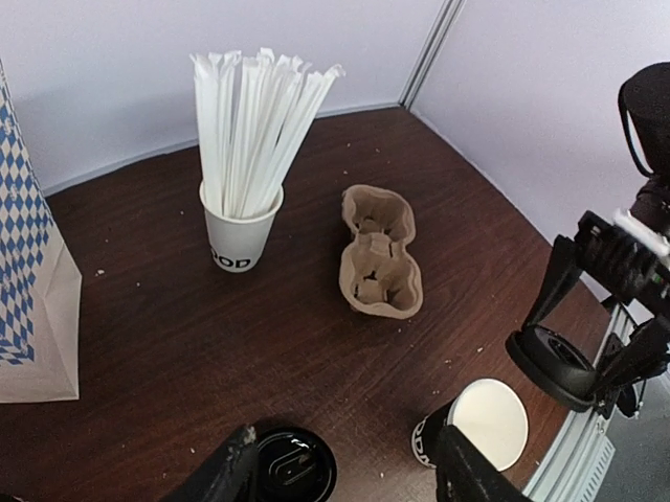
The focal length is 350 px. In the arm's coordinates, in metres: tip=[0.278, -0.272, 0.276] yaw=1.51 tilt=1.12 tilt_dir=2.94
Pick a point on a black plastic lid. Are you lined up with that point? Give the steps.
Black plastic lid: at (296, 462)
Spot straight below the gripper: (271, 478)
Error right in the picture ~ 0.023 m
Error up in the picture ~ 0.018 m
Picture right, in the arm's axes = (cos(yaw), sin(yaw)) = (cos(1.51), sin(1.51)) = (0.061, 0.998)
Picture up, in the arm's axes = (-sin(yaw), cos(yaw)) = (-0.998, 0.061)
Move = error right * picture right + error up * picture up = 0.023 * (0.061, 0.998) + 0.018 * (-0.998, 0.061) = (-0.017, 0.024) m
Goal = tip + move = (0.278, -0.272) + (-0.017, 0.024) = (0.261, -0.248) m
Length of the move = sqrt((-0.017)**2 + 0.024**2) = 0.029 m
Lined up (within 0.02 m)? 0.029 >= 0.02, so no
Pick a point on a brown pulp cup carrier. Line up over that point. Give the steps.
Brown pulp cup carrier: at (380, 276)
Spot straight below the gripper: (271, 478)
Error right in the picture ~ 0.117 m
Error up in the picture ~ 0.262 m
Picture right, in the arm's axes = (cos(yaw), sin(yaw)) = (cos(1.51), sin(1.51)) = (0.061, 0.998)
Picture up, in the arm's axes = (-sin(yaw), cos(yaw)) = (-0.998, 0.061)
Move = error right * picture right + error up * picture up = 0.117 * (0.061, 0.998) + 0.262 * (-0.998, 0.061) = (-0.254, 0.133) m
Goal = tip + move = (0.278, -0.272) + (-0.254, 0.133) = (0.024, -0.139) m
Length of the move = sqrt((-0.254)**2 + 0.133**2) = 0.287 m
Lined up before moving (within 0.02 m)? 0.287 >= 0.02, so no
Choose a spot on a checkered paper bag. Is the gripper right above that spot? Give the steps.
Checkered paper bag: at (40, 277)
Spot straight below the gripper: (271, 478)
Error right in the picture ~ -0.245 m
Error up in the picture ~ 0.116 m
Picture right, in the arm's axes = (cos(yaw), sin(yaw)) = (cos(1.51), sin(1.51)) = (0.061, 0.998)
Picture up, in the arm's axes = (-sin(yaw), cos(yaw)) = (-0.998, 0.061)
Move = error right * picture right + error up * picture up = -0.245 * (0.061, 0.998) + 0.116 * (-0.998, 0.061) = (-0.131, -0.237) m
Goal = tip + move = (0.278, -0.272) + (-0.131, -0.237) = (0.147, -0.509) m
Length of the move = sqrt((-0.131)**2 + (-0.237)**2) = 0.271 m
Lined up (within 0.02 m)? 0.271 >= 0.02, so no
